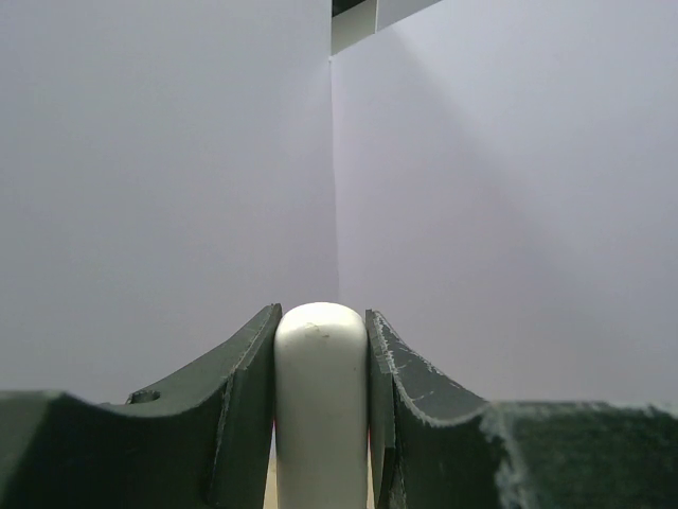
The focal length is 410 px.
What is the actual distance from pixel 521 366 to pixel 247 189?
0.626 metres

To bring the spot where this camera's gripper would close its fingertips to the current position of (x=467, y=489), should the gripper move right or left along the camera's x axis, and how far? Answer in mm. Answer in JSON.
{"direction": "right", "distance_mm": 21}

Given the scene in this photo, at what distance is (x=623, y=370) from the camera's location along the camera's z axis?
66.0cm

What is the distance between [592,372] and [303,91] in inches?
32.08

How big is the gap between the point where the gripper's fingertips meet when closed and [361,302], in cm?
85.9

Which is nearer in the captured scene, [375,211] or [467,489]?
[467,489]

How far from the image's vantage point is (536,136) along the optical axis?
2.413 feet

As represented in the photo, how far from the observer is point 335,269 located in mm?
1046

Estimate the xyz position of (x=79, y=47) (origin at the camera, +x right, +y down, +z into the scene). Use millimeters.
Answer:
(-380, -301, 584)

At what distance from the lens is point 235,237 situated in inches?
31.77

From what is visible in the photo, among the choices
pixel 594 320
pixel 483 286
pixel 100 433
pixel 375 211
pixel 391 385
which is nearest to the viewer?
pixel 100 433

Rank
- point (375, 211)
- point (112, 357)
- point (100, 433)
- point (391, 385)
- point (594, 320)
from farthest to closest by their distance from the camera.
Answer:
1. point (375, 211)
2. point (594, 320)
3. point (112, 357)
4. point (391, 385)
5. point (100, 433)

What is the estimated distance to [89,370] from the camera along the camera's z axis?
0.615m

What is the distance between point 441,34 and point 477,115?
7.73 inches

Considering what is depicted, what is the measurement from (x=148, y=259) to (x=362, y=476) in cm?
65.0

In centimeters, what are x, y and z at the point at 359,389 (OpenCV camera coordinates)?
(0.4, 3.8, 11.8)

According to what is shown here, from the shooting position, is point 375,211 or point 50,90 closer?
point 50,90

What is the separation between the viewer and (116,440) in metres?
0.043

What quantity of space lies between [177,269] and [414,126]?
56.5 cm

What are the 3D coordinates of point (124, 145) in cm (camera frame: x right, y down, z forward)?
(-34.4, -17.4, 63.7)

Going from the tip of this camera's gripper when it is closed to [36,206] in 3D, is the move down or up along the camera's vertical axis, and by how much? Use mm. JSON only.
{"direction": "up", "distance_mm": 94}

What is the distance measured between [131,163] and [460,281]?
0.631 metres

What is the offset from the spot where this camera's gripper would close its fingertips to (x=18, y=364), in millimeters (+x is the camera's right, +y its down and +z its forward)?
(-432, 118, 401)

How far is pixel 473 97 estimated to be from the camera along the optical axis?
31.76 inches

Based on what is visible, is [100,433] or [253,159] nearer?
[100,433]

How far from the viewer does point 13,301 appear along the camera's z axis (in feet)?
1.783

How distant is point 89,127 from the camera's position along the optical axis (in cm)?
59.7
